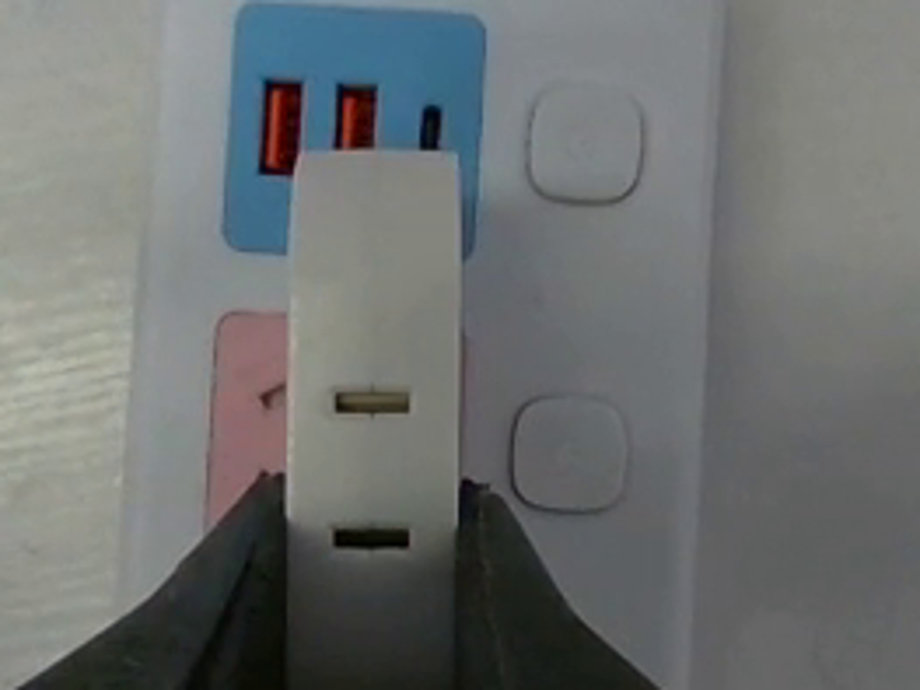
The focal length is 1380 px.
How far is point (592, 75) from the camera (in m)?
0.202
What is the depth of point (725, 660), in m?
0.213
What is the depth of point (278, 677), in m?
0.128
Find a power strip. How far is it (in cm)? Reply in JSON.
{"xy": [550, 57], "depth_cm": 20.2}
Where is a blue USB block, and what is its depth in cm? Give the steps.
Location: (323, 75)
Endpoints: (228, 125), (476, 139)
Apparent size = √((476 - 228)² + (139 - 125)²) = 248 px
Real size ≈ 3.5 cm
Depth = focal length · real size / apparent size = 1380 · 3.5 / 248 = 19.5 cm
